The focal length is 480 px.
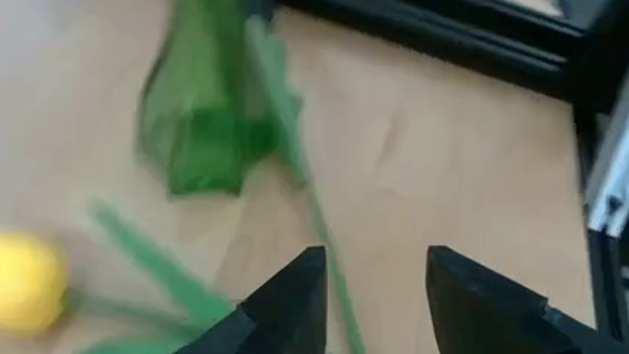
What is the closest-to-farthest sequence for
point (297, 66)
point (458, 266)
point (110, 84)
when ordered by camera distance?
point (458, 266) → point (110, 84) → point (297, 66)

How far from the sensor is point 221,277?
213 millimetres

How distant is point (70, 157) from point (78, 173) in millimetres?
11

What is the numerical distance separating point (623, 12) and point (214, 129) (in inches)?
10.17

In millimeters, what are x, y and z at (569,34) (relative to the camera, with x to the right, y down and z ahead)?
(188, -105, 342)

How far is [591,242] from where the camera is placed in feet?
0.859

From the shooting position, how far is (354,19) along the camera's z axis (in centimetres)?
33.7

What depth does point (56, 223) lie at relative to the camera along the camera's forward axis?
0.215 metres

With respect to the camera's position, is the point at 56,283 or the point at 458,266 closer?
the point at 458,266

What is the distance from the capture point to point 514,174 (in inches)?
11.13

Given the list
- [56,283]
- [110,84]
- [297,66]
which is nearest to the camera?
[56,283]

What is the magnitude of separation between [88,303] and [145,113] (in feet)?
0.294

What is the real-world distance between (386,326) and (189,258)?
0.310 feet

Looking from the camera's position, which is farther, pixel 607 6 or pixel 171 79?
pixel 607 6

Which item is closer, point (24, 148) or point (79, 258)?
point (79, 258)

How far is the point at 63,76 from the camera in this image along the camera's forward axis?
26.9cm

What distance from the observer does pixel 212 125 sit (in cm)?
21.8

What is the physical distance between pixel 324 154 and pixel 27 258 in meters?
0.150

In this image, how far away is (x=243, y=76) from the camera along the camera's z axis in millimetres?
208

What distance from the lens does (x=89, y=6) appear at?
30.7 cm

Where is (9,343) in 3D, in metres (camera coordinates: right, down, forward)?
(-0.117, 0.064, 0.183)

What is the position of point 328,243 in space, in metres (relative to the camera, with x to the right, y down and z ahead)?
(0.007, 0.033, 0.232)
